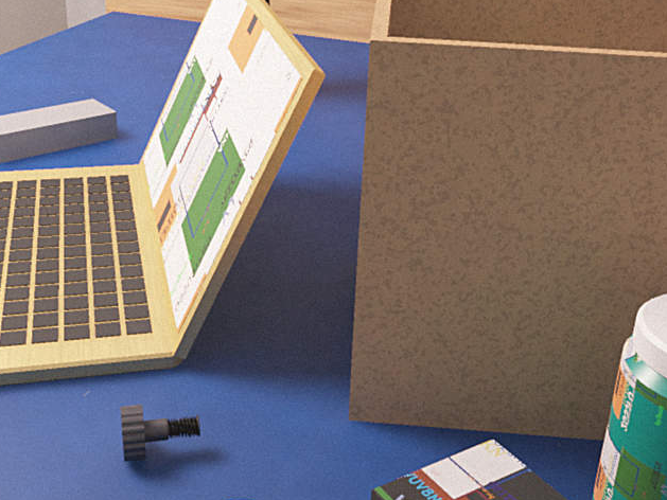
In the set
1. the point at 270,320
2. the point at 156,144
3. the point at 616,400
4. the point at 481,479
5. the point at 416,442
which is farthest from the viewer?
the point at 156,144

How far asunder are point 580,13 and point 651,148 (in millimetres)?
194

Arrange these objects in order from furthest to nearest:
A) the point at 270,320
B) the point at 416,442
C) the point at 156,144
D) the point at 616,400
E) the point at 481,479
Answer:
the point at 156,144 → the point at 270,320 → the point at 416,442 → the point at 481,479 → the point at 616,400

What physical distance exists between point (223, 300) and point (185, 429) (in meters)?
0.168

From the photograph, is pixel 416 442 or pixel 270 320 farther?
pixel 270 320

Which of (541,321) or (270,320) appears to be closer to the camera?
(541,321)

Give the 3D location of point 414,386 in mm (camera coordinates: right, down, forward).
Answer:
(45, 76, 536)

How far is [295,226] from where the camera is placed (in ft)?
2.558

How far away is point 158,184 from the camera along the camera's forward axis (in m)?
0.760

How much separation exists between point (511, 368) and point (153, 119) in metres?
0.588

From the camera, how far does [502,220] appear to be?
487 millimetres

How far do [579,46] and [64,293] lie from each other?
0.380 meters

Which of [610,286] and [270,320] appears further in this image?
[270,320]

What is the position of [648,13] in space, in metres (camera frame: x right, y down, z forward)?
(0.204, -0.154, 0.623)

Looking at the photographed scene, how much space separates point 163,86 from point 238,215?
585mm

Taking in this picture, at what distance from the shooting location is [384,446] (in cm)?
53.0

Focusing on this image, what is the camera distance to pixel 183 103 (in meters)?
0.773

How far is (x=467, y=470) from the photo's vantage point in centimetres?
47.1

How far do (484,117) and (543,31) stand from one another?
0.199 m

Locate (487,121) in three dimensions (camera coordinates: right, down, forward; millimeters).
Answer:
(74, -62, 465)

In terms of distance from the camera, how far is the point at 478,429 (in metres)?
0.546

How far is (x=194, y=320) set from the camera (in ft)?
1.890

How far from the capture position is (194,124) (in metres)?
0.719
